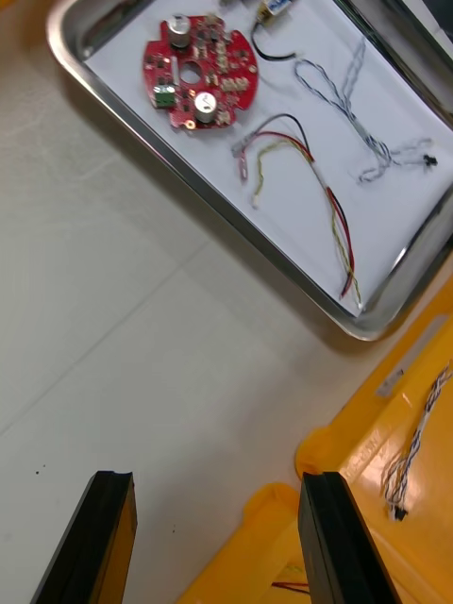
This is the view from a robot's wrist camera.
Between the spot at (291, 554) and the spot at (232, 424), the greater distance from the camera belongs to the spot at (232, 424).
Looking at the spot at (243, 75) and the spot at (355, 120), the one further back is the spot at (355, 120).
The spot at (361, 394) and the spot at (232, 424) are 4.6 inches apart.
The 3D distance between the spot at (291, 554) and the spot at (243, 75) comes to 13.5 inches.
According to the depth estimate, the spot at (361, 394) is 12.5 inches from the camera.
